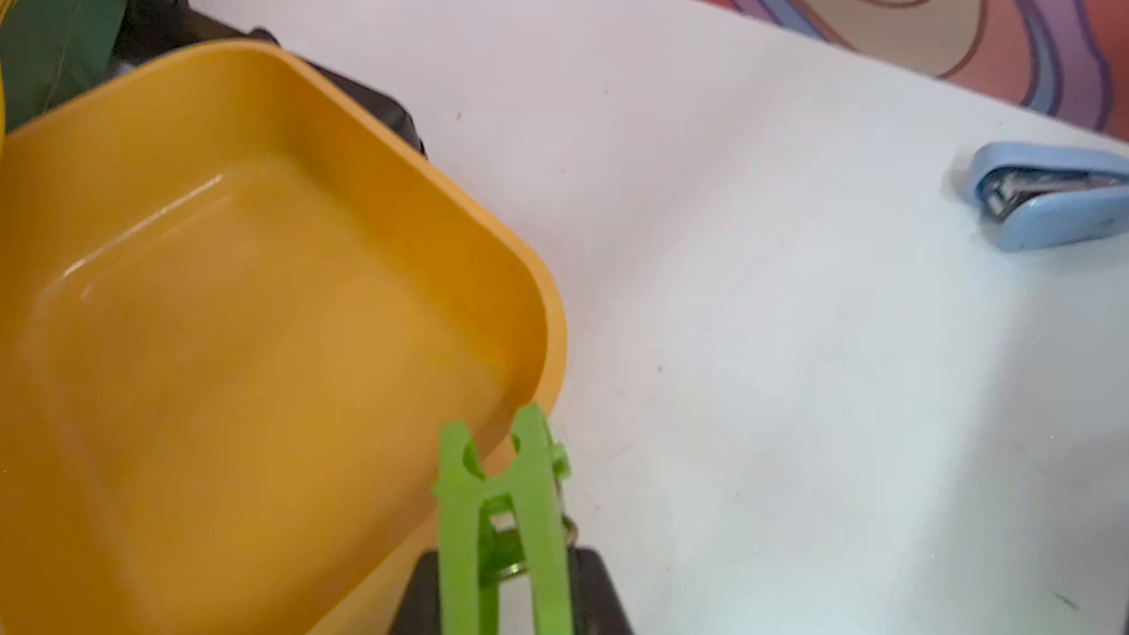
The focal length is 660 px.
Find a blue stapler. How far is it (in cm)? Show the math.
Location: (1049, 194)
Edges: (1063, 147), (1063, 244)
Span in pixels = 244 - 147 = 97 px
Real span ~ 3.7 cm
Distance from the camera = focal length * real span / span in pixels = 660 * 3.7 / 97 = 25.2 cm
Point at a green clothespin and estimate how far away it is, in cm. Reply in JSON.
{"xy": [480, 555], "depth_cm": 7.6}
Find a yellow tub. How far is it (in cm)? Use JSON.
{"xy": [244, 305], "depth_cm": 28.3}
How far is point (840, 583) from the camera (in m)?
0.198
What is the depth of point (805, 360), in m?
0.246
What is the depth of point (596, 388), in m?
0.246
